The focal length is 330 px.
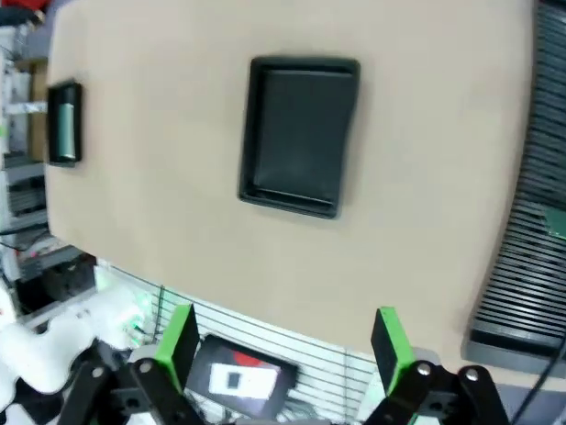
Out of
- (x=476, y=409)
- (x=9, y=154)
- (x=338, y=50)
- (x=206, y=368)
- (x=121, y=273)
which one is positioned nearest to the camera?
(x=476, y=409)

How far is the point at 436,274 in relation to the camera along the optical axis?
381 millimetres

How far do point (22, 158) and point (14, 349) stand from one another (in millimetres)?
1711

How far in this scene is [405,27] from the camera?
328 mm

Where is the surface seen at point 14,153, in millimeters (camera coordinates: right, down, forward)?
(-1846, -418, 1712)

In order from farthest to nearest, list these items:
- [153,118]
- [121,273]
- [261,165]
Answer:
[121,273] → [153,118] → [261,165]

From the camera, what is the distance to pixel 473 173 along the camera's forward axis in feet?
1.108

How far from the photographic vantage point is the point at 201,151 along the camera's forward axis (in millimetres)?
475

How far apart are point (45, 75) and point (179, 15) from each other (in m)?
1.616

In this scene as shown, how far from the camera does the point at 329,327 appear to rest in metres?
0.459

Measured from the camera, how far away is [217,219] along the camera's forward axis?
490 mm

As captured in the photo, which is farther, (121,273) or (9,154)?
(9,154)

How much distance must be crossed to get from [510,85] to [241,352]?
2.317ft

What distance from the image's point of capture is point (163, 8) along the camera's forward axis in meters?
0.450

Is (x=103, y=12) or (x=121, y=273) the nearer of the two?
(x=103, y=12)

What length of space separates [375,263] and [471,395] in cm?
34.0

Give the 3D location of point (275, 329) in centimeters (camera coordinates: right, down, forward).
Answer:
(-1.6, 24.5, 66.8)

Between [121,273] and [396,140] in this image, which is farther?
[121,273]

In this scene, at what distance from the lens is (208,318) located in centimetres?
72.3

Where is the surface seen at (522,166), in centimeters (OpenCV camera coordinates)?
(26.7, -5.3, 29.9)

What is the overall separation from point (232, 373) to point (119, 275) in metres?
0.404

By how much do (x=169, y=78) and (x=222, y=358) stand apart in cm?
58.3

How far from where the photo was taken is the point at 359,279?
42.4 centimetres
